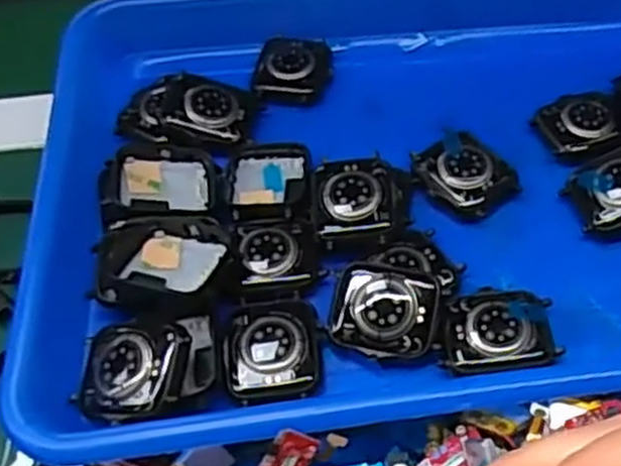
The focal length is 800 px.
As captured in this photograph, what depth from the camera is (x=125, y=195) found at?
1.143 feet

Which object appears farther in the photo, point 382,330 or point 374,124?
point 374,124

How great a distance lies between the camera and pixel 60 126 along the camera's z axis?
367mm

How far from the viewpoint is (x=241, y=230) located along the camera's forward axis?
0.344m

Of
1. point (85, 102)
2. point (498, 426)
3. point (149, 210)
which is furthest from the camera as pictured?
point (85, 102)

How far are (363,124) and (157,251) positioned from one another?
0.396 ft

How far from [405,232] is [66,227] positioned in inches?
5.51

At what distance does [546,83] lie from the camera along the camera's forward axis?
1.316 ft

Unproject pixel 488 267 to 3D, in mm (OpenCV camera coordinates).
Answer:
(75, 15, 333)

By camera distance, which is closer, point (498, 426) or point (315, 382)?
point (498, 426)

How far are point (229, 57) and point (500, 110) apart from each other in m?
0.156

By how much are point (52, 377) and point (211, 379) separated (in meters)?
0.058

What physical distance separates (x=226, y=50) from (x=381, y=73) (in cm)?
9.0

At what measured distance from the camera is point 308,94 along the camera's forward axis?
39.5 centimetres

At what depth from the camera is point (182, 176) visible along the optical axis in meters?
0.363

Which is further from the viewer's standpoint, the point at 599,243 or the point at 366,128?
the point at 366,128

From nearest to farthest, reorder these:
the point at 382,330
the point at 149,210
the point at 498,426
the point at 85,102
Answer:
the point at 498,426 < the point at 382,330 < the point at 149,210 < the point at 85,102

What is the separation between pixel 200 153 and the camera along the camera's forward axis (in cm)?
36.3

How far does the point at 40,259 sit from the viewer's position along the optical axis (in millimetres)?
328

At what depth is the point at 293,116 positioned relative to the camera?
390mm

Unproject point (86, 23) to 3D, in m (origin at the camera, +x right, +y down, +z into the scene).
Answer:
(-0.107, -0.101, 0.399)

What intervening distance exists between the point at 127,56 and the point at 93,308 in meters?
0.150

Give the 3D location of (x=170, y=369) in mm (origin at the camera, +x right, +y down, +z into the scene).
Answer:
(-49, 49, 295)
